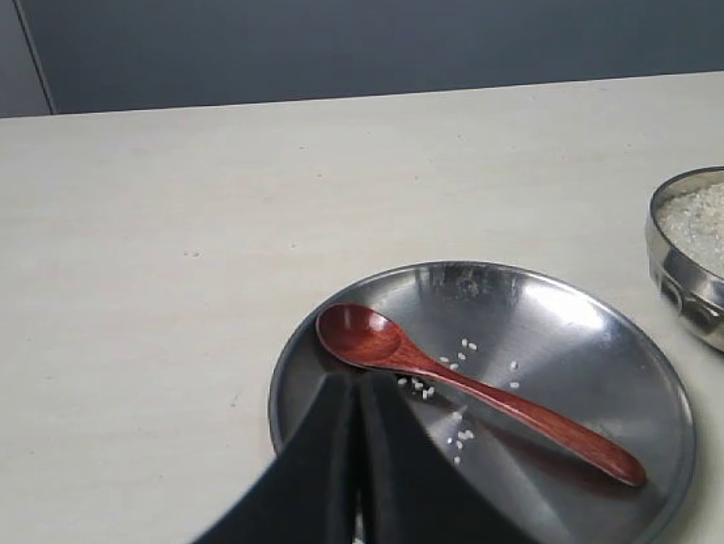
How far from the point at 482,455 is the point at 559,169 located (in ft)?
0.98

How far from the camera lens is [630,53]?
0.94m

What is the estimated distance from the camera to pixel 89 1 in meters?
0.81

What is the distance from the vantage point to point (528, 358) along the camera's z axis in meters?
0.35

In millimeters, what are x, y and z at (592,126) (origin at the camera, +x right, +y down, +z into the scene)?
(210, -133, 591)

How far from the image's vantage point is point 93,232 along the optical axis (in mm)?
463

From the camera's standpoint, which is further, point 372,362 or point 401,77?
point 401,77

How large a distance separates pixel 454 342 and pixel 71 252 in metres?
0.27

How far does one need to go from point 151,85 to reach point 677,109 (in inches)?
25.79

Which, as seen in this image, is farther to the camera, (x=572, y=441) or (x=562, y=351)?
(x=562, y=351)

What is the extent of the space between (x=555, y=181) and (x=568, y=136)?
8.6cm

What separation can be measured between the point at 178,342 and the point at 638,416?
24.4 centimetres

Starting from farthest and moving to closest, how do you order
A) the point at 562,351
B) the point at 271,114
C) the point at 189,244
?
the point at 271,114 → the point at 189,244 → the point at 562,351

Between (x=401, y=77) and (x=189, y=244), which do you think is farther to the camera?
(x=401, y=77)

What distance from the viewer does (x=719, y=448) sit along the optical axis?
1.012 feet

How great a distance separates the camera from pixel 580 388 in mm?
329

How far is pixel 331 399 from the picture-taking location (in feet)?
0.34

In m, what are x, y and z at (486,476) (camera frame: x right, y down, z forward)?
(0.055, 0.091, 0.294)

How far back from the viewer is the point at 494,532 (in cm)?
6.9

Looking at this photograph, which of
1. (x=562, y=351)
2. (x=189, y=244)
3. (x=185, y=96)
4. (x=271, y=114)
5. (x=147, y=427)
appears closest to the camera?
(x=147, y=427)

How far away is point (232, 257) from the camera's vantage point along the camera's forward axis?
435 millimetres

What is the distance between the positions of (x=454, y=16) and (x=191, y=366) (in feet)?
2.28

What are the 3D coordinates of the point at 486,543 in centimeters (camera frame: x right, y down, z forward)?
(1.2, 2.7, 6.6)
